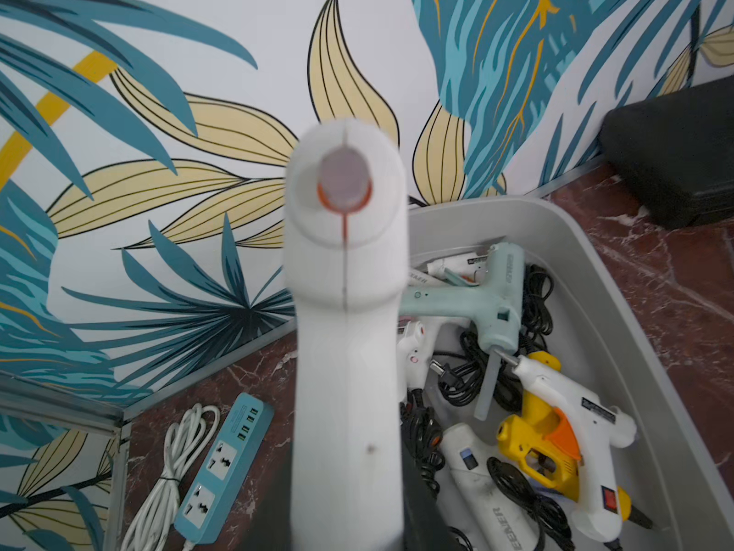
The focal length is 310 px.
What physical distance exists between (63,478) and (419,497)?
2.047ft

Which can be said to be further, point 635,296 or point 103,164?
point 635,296

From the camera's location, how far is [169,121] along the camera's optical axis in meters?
0.278

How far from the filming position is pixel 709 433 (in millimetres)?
321

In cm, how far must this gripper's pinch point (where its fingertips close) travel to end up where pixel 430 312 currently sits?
29.5

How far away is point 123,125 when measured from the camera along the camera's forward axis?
0.265 metres

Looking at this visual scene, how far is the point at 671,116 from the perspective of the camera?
0.453m

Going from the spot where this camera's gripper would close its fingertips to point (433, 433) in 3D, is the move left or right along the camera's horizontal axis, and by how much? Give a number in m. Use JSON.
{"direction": "right", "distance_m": 0.072}

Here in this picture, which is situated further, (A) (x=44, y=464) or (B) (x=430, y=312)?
(A) (x=44, y=464)

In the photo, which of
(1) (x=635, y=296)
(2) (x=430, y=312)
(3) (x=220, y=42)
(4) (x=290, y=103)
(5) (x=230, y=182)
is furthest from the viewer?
(1) (x=635, y=296)

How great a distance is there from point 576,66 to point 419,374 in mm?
427

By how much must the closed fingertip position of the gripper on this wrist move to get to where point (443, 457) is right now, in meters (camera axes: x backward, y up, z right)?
(-0.241, -0.131, 0.087)

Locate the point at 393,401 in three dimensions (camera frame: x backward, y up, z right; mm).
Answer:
(-66, -25, 5)

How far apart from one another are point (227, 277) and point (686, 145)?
62.1cm

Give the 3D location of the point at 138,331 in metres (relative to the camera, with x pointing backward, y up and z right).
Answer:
(-0.421, -0.076, -0.331)

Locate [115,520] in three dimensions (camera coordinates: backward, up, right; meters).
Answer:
(-0.430, -0.341, -0.374)

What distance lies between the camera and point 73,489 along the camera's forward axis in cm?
42.8

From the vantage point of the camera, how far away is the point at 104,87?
0.243m

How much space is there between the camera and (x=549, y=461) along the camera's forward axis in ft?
0.961

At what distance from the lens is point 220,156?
12.45 inches

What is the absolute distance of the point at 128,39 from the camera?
0.760 feet

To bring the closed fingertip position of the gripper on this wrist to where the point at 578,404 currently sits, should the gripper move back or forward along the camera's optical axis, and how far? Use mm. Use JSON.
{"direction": "forward", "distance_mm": 199}

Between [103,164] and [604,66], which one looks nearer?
[103,164]

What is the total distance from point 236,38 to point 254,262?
24.5cm

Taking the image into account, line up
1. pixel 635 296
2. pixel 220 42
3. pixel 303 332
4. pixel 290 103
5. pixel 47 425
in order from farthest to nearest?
pixel 47 425, pixel 635 296, pixel 290 103, pixel 220 42, pixel 303 332

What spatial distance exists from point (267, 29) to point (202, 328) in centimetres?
38.5

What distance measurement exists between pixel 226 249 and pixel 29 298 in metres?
0.225
